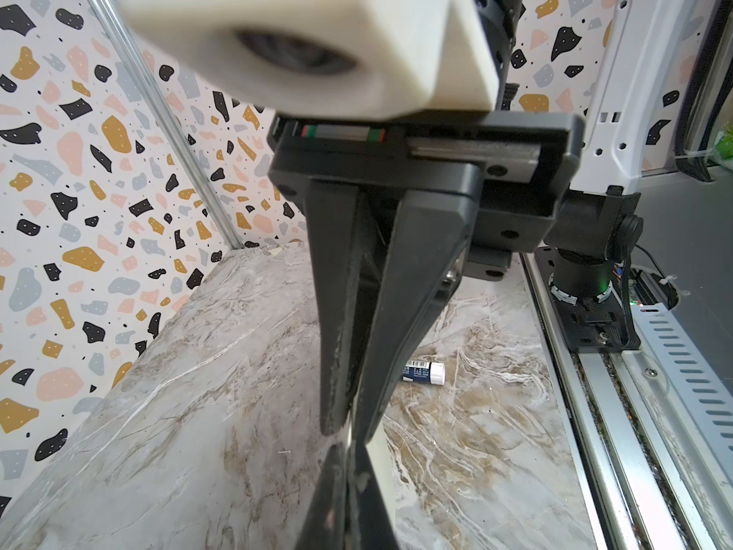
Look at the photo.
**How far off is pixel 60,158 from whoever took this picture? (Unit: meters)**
Estimated at 0.520 m.

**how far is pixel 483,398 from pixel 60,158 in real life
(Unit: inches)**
About 30.1 in.

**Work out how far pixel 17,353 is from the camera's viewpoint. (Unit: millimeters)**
I'd say 439 mm.

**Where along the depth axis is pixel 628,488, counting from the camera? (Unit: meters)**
Looks like 0.274 m.

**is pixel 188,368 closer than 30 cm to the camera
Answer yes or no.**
No

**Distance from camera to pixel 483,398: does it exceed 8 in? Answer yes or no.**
Yes

